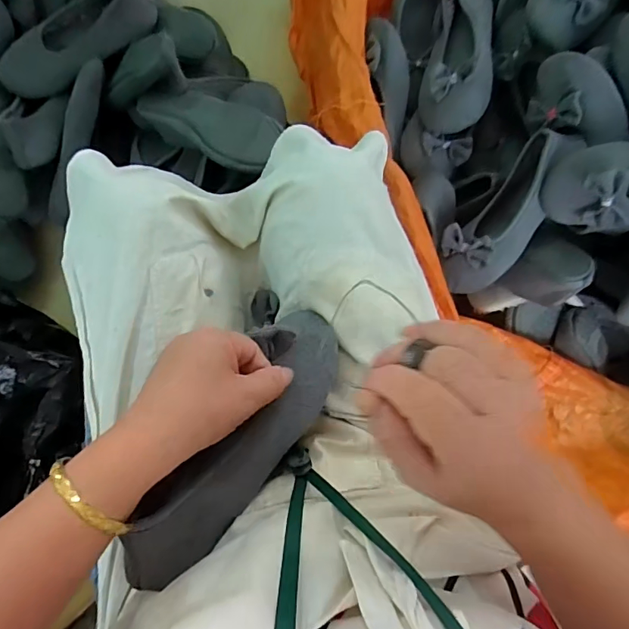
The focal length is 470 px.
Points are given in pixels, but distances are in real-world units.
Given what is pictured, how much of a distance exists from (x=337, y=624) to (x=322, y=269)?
0.266 metres

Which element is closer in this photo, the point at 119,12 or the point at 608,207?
the point at 608,207

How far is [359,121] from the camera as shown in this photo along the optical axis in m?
0.628

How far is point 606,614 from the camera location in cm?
28.1

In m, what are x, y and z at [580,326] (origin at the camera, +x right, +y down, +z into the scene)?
(0.389, 0.019, 0.692)

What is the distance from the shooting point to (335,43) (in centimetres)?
67.3

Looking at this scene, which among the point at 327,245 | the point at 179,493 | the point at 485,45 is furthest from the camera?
the point at 485,45

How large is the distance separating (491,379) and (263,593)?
154 millimetres

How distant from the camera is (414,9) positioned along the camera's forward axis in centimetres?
77.2

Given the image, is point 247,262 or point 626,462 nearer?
point 247,262

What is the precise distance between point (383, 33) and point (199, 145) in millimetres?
326

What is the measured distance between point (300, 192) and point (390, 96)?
394mm

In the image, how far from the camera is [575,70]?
59.4cm

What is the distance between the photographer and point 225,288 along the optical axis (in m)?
0.454

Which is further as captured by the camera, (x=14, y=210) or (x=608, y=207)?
(x=14, y=210)

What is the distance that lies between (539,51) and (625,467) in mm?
620

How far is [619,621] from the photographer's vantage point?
277 millimetres

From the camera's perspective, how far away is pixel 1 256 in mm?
769

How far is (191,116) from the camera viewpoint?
0.628 meters

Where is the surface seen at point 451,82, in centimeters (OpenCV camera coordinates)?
(19.0, -32.1, 67.0)

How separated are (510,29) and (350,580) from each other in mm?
775

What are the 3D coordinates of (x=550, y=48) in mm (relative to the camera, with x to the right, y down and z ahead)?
(324, -364, 664)

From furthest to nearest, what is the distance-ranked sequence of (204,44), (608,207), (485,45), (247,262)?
(204,44) → (485,45) → (608,207) → (247,262)
